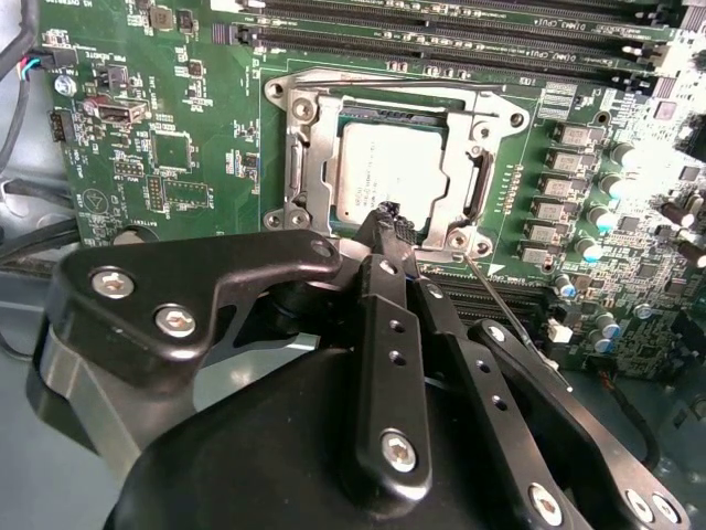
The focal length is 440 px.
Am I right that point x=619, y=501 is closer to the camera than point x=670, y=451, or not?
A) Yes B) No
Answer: A) Yes
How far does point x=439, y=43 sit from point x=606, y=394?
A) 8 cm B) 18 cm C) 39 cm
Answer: B) 18 cm
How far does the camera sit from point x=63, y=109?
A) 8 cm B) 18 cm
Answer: B) 18 cm
